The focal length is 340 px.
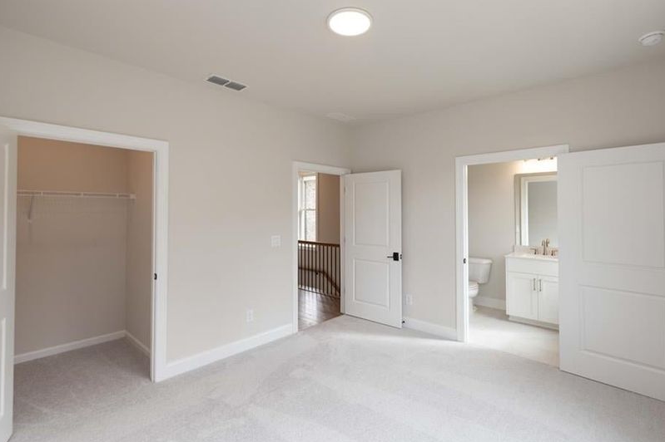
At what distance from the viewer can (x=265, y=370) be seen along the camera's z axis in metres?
3.13

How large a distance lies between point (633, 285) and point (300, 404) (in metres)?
2.82

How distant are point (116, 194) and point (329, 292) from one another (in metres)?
3.89

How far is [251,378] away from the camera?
297 centimetres

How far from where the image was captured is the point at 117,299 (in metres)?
3.99

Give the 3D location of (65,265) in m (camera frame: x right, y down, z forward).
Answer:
(-2.84, 0.47, 3.64)

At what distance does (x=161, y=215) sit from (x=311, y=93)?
1.88m

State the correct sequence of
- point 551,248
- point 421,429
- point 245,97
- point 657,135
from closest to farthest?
1. point 421,429
2. point 657,135
3. point 245,97
4. point 551,248

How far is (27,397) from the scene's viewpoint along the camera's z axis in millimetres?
2668

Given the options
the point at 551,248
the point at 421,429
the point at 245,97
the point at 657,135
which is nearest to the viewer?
the point at 421,429

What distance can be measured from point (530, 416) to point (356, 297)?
2608mm

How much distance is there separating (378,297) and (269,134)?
8.17ft

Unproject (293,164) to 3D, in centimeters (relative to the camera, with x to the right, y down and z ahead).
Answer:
(-47, -68, 412)

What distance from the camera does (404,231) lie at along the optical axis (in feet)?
14.3

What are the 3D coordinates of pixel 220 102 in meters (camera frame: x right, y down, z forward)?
(-1.12, -1.19, 3.42)

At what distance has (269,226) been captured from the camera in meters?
3.87

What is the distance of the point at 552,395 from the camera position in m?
2.64

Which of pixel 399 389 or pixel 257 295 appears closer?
pixel 399 389

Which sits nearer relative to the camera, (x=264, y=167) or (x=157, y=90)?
(x=157, y=90)

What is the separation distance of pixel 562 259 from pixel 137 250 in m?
4.31

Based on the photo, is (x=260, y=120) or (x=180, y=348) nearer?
(x=180, y=348)

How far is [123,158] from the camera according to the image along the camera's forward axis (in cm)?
400

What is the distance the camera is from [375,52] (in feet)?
8.51
